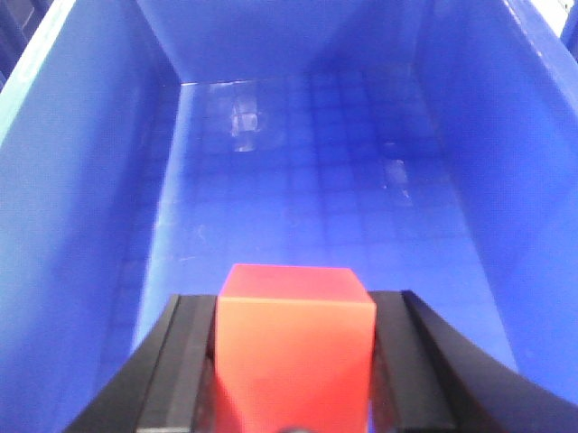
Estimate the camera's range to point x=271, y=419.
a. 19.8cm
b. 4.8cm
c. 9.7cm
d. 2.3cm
c
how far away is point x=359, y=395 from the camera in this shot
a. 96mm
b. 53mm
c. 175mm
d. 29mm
a
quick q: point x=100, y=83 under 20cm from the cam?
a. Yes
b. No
b
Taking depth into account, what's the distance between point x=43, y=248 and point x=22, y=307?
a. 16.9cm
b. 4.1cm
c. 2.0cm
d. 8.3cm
b
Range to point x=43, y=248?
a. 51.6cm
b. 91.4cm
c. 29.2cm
c
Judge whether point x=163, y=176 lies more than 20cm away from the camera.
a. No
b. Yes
b
